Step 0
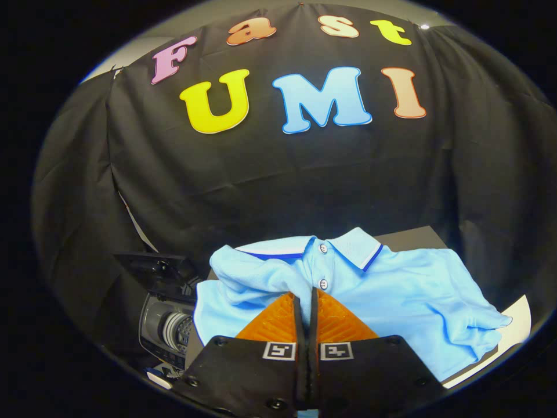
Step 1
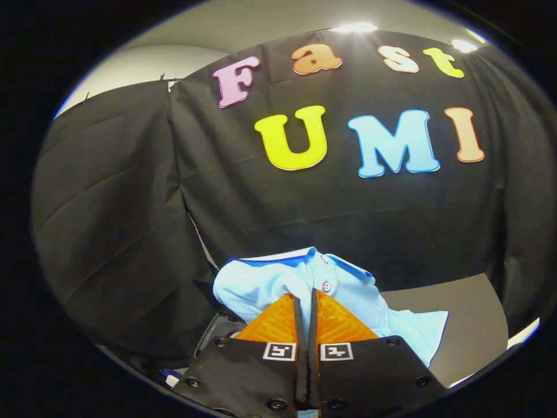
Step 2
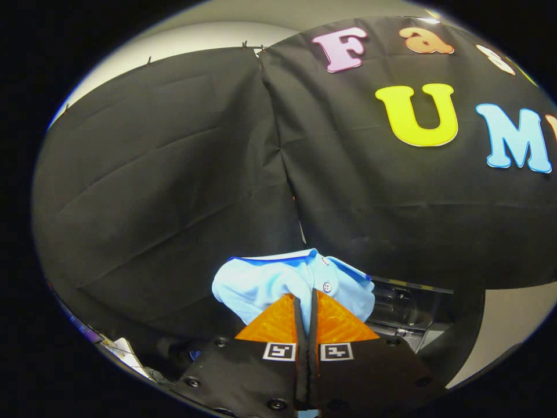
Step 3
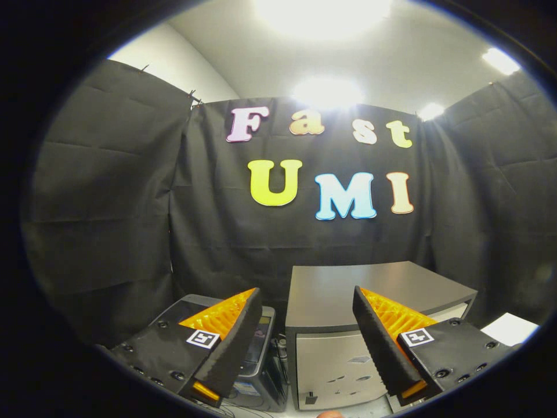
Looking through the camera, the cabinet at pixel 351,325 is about 0.220 meters away.
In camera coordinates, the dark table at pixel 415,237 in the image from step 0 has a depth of 0.282 meters.
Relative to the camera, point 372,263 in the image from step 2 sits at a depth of 0.856 meters.
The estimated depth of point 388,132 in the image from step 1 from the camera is 0.622 meters.
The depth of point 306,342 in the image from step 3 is 0.221 meters.
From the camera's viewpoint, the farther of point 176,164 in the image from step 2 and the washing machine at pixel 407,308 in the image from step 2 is point 176,164 in the image from step 2.
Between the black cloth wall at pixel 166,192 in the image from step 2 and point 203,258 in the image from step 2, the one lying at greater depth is point 203,258 in the image from step 2.
